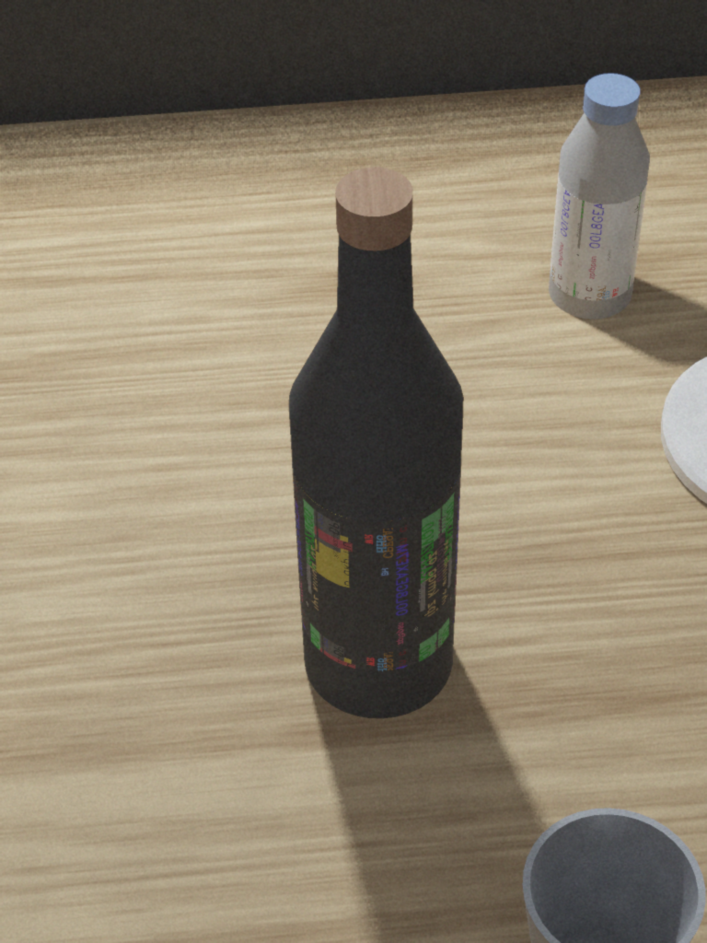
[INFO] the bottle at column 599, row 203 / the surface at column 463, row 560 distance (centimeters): 22.3
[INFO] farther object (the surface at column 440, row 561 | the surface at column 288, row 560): surface at column 288, row 560
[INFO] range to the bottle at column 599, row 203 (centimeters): 101.3
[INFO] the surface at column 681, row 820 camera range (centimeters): 84.6
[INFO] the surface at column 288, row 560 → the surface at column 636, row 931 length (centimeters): 27.8
